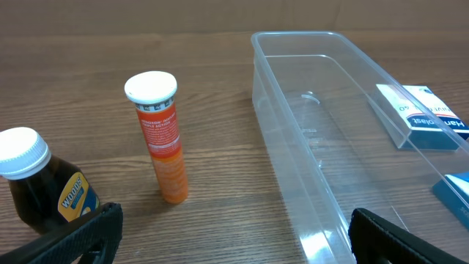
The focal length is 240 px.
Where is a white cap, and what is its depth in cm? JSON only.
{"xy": [25, 152], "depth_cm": 14.4}
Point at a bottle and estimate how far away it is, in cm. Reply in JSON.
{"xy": [54, 195], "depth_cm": 16.9}
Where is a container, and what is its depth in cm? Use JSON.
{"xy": [150, 88], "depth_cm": 15.4}
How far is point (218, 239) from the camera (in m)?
0.221
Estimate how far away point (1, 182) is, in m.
0.252
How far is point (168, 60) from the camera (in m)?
0.455
